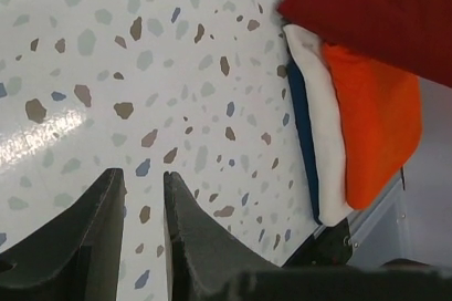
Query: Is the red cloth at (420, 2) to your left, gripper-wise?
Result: no
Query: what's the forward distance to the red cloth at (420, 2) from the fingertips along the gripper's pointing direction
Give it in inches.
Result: Approximately 11.5 inches.
